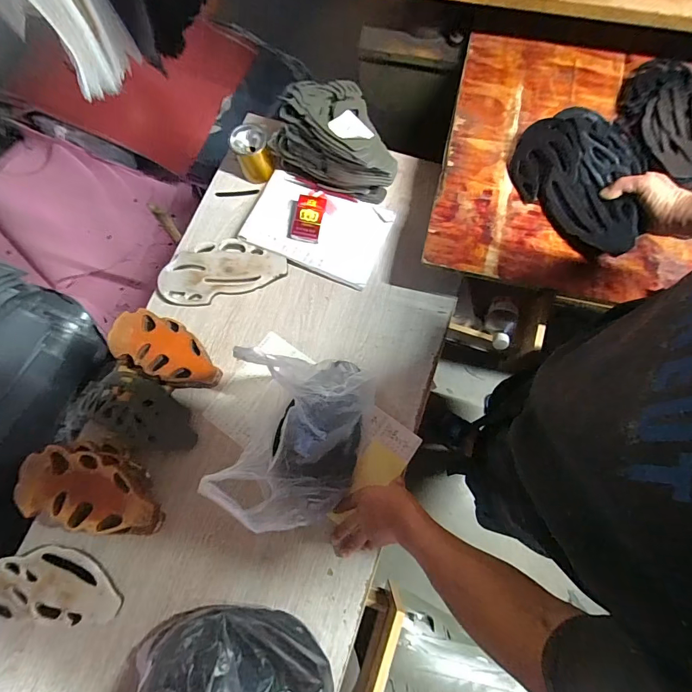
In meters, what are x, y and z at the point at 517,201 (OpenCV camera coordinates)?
(0.291, -0.246, 0.675)

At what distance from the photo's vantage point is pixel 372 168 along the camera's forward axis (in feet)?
2.365

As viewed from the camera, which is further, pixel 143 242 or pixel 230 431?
pixel 143 242

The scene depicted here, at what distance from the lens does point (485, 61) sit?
2.467 ft

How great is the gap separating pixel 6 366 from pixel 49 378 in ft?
0.368

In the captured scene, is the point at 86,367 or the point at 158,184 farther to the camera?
the point at 158,184

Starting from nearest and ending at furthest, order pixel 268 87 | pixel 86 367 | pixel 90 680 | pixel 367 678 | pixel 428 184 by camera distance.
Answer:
pixel 90 680, pixel 367 678, pixel 428 184, pixel 86 367, pixel 268 87

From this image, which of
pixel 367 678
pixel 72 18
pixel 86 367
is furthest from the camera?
pixel 86 367

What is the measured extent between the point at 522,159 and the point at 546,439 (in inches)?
19.49

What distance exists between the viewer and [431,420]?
1.356 meters

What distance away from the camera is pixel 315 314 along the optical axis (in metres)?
0.783

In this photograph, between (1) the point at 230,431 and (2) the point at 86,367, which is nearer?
(1) the point at 230,431

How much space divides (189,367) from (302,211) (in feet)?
1.221

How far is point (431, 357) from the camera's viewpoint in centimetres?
74.2

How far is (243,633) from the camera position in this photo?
55.2 centimetres

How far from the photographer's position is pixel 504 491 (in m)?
0.548

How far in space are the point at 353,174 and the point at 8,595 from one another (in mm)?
920

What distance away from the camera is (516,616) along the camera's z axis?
352 mm

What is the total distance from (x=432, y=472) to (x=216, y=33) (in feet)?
5.868

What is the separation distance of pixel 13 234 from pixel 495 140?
5.420ft

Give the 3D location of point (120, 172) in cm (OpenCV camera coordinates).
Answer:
(-86.4, -66.4, 152.1)

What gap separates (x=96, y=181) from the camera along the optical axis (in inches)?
59.56

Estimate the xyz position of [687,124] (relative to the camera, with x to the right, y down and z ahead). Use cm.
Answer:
(55.9, -36.2, 65.0)
